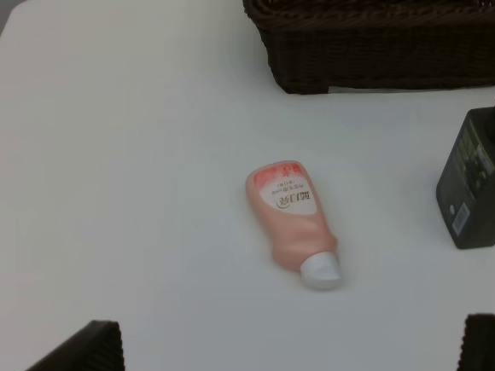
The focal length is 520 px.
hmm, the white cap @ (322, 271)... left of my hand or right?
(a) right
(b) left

a

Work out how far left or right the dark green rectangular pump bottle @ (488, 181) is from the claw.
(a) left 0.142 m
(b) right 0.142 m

b

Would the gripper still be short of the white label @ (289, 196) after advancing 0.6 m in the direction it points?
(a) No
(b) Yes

a

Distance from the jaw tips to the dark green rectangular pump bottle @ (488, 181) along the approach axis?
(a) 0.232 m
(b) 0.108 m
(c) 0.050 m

a

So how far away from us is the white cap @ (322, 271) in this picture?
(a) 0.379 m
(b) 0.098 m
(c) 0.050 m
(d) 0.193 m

a

